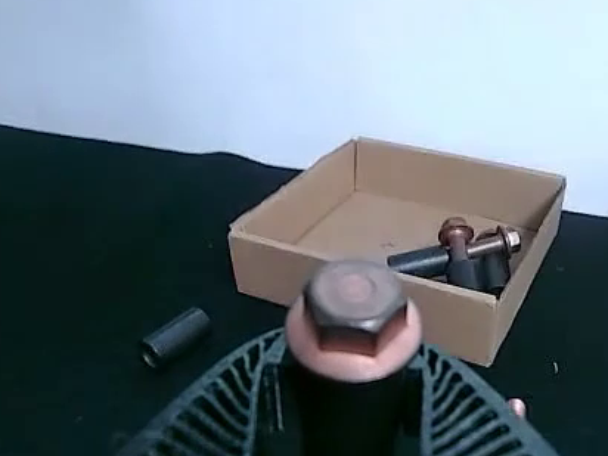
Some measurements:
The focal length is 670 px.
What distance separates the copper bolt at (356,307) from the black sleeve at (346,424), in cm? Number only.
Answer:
2.3
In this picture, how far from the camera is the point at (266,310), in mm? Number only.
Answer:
380
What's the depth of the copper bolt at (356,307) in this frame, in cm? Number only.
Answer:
10.5
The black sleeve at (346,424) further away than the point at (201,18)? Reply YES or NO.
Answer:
NO
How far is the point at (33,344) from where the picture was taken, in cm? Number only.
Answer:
36.8
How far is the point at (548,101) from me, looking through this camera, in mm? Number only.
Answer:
447
